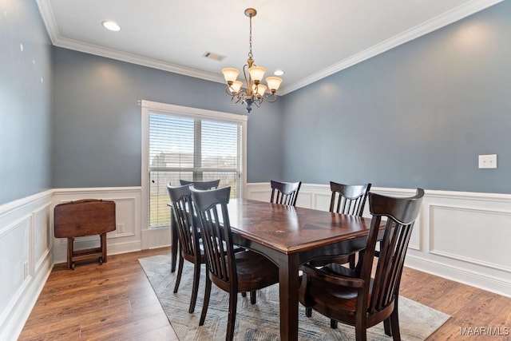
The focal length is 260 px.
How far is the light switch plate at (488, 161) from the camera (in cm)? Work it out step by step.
Edges: (478, 161), (497, 161)
Physical size ~ 17.6 cm
Size in pixels = 497 - 478 = 19 px
Depth = focal length * physical size / size in pixels = 260 * 17.6 / 19 = 240.8 cm
